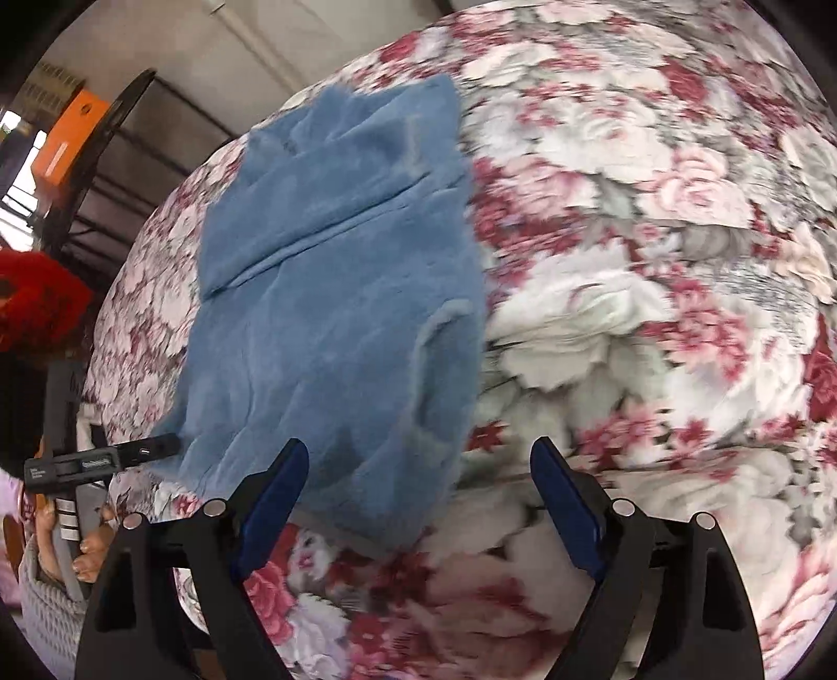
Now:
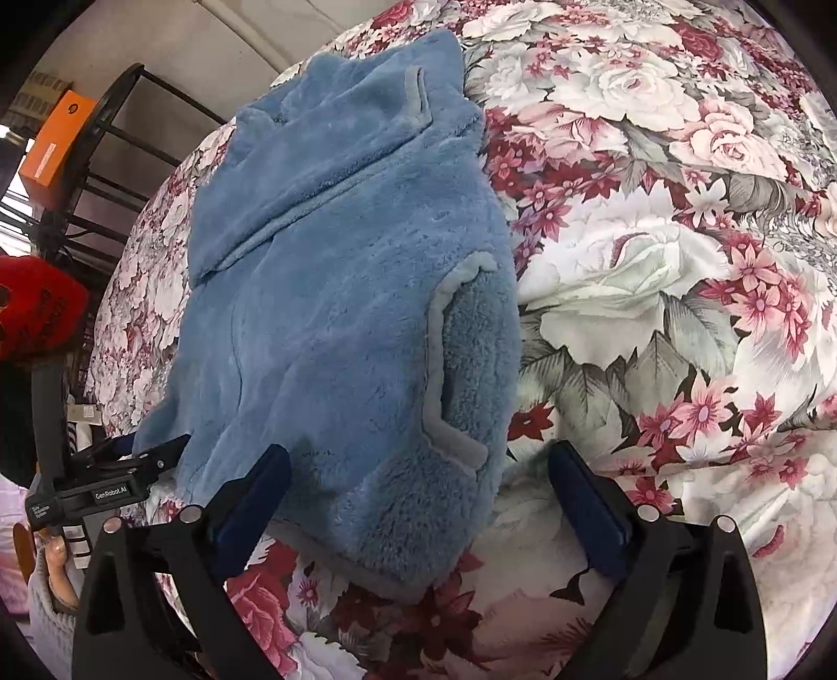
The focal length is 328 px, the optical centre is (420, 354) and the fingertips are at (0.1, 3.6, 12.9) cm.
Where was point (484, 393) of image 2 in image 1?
[452, 409]
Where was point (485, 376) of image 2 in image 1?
[454, 397]
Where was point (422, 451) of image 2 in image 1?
[404, 448]
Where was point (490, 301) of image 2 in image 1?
[463, 339]
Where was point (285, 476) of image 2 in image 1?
[304, 467]
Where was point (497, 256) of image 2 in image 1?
[471, 302]
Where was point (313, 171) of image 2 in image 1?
[322, 207]
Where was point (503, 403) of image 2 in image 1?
[466, 418]
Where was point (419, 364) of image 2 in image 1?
[405, 385]
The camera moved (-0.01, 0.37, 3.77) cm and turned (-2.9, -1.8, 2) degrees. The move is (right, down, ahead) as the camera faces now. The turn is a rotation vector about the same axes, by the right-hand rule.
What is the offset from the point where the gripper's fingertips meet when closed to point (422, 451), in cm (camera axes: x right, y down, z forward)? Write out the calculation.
Match in image 1: (404, 448)
Lens distortion: too large to triangulate
Depth by eye ≈ 10.9 cm
Right of the camera = (x − centre x) × depth / focal length = (422 − 420) × 10.9 / 328 = 0.1 cm
Down from the camera = (y − centre y) × depth / focal length = (451 − 354) × 10.9 / 328 = 3.2 cm
From the fingertips = (right, down, depth) − fingertips = (0.1, 3.2, 10.9) − (0.1, 3.6, 12.9) = (0.0, -0.4, -2.0) cm
Is that point where the fingertips would close? yes
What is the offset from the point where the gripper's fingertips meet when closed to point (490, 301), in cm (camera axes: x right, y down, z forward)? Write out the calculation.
Match in image 1: (463, 339)
Lens distortion: small
Without the rotation = (463, 339) rotated by (2.9, 1.8, -2) degrees = (473, 321)
Disparity in y = 321 − 301 = 20 px
Pixels from centre = 321 − 354 = -33 px
Depth = (focal length × move down − pixels from centre × move ahead) / disparity = (328 × 0.37 − (-33) × 3.77) / 20 = (121.36 − (-124.41)) / 20 = 245.77 / 20 = 12.3 cm
Right of the camera = (x − centre x) × depth / focal length = (490 − 420) × 12.3 / 328 = 2.6 cm
Down from the camera = (y − centre y) × depth / focal length = (301 − 354) × 12.3 / 328 = -2.0 cm
From the fingertips = (right, down, depth) − fingertips = (2.6, -2.0, 12.3) − (0.1, 3.6, 12.9) = (2.5, -5.6, -0.6) cm
Is that point where the fingertips would close? no
